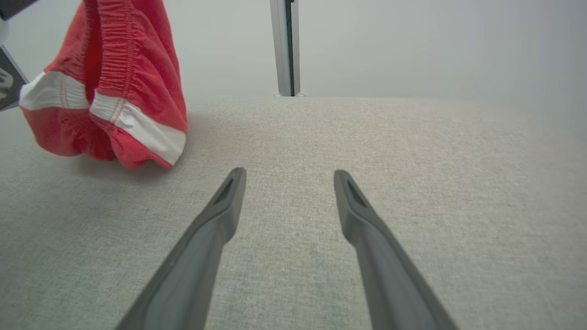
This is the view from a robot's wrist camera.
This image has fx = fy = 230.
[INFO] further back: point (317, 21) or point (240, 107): Point (317, 21).
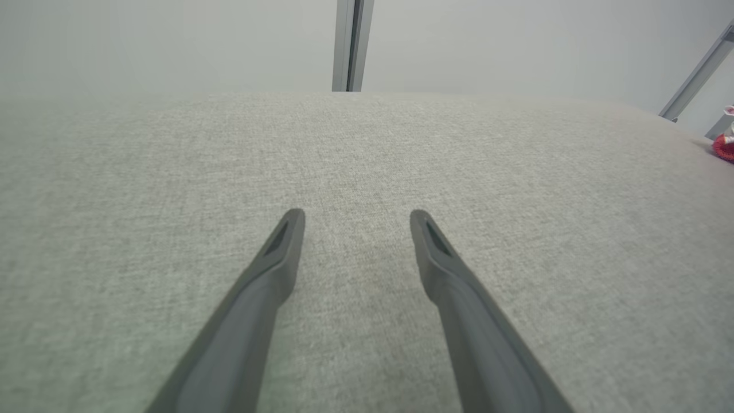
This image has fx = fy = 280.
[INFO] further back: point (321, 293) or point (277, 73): Point (277, 73).
